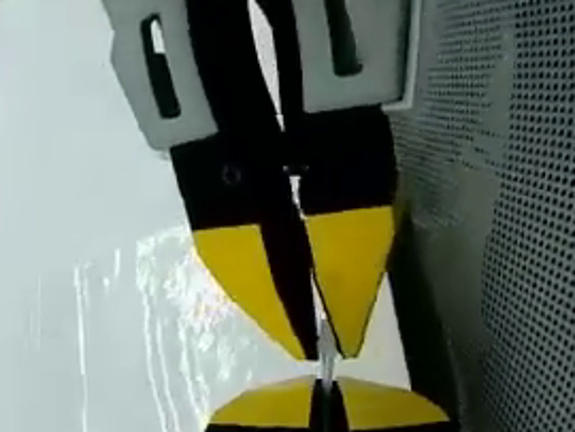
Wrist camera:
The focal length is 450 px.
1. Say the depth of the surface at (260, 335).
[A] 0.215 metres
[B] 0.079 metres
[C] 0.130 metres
A
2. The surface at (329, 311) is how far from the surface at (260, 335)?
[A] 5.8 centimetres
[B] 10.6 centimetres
B
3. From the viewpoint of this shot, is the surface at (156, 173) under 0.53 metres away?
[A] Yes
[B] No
A
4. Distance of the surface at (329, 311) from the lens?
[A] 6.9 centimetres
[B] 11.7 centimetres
B
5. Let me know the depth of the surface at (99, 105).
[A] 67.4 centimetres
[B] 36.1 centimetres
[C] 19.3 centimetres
B
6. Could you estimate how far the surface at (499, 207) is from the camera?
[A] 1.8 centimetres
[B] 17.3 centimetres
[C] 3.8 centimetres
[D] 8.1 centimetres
B
